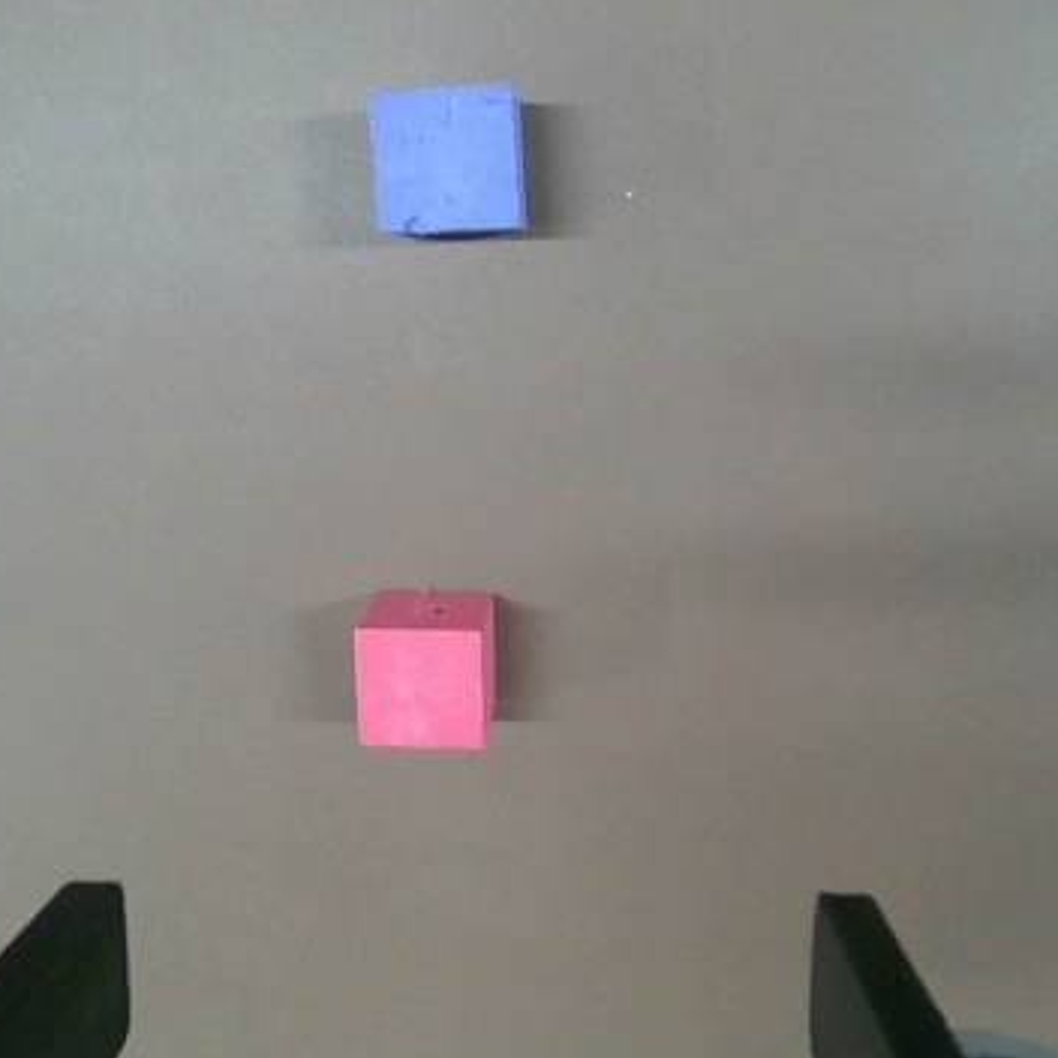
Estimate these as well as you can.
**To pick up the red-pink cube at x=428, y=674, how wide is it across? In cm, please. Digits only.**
6.8

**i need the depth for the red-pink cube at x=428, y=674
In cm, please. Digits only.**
54.2

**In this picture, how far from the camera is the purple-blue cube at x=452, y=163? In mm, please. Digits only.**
488

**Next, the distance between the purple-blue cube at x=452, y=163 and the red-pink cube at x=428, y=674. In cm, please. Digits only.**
22.8

